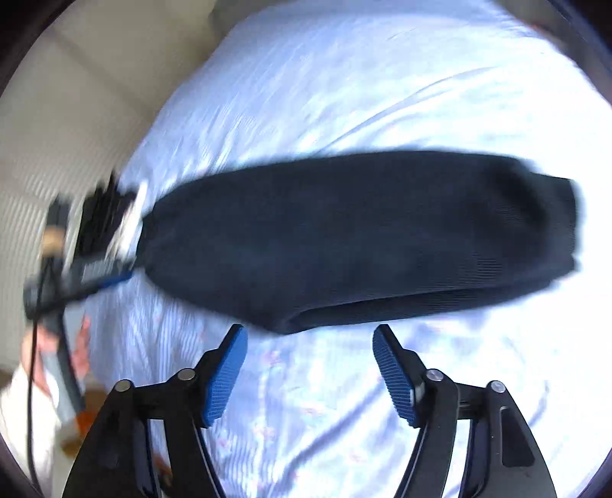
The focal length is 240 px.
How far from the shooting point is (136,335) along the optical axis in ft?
1.058

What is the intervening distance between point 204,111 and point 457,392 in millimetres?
661

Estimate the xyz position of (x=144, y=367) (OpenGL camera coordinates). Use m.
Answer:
(-0.275, -0.176, -0.296)

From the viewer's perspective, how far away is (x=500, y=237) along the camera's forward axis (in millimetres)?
150

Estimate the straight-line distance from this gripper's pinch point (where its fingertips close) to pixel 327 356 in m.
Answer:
0.084

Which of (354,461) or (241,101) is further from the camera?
(241,101)

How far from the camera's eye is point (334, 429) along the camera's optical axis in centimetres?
17.3

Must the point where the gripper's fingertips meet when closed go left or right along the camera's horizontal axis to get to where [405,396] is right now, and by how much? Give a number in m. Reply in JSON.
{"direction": "right", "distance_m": 0.033}

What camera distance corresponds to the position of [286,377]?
0.205 meters

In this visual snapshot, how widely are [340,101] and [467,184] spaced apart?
21.6cm

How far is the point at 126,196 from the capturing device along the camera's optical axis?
39.9 cm

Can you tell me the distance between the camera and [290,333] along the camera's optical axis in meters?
0.215

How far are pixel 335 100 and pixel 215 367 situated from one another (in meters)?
0.356

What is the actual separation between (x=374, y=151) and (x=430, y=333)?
0.191m

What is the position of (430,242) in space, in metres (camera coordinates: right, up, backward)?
(0.096, 0.016, -0.165)

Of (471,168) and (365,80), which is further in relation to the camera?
(365,80)

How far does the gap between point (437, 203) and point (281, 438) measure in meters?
0.269

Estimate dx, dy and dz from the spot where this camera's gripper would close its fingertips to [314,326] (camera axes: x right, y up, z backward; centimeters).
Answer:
(0.5, -2.1, -7.9)

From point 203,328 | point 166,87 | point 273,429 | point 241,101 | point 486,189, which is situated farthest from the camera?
point 166,87

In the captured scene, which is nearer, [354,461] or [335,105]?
[354,461]

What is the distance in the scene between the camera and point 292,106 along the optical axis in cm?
31.4

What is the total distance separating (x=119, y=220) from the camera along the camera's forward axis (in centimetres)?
38.9

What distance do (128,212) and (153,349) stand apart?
0.322 metres

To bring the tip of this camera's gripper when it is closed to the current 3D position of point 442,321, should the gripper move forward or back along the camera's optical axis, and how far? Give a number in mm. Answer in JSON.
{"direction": "forward", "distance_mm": 39}

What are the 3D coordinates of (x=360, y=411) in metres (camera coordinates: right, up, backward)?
(0.046, -0.129, -0.170)

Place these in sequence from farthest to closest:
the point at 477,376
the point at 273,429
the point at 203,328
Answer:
the point at 203,328
the point at 273,429
the point at 477,376

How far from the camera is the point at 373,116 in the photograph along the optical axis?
0.250m
